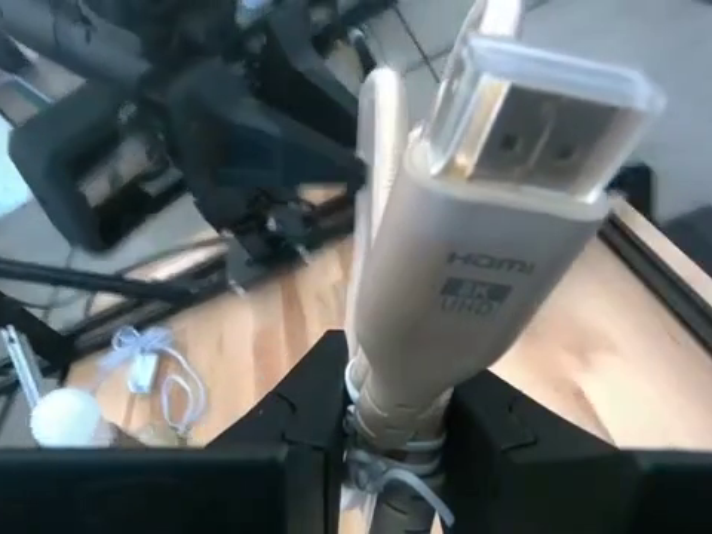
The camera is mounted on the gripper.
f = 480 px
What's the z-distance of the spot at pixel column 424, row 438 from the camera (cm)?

I'd say 7.9 centimeters.

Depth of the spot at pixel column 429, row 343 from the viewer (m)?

The camera is 0.063 meters from the spot at pixel column 429, row 343.

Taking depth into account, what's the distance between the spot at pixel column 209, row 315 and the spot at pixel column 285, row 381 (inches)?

My estimate is 24.4 inches.

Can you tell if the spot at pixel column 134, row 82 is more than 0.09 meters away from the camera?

yes

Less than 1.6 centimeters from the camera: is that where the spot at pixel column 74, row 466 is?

no

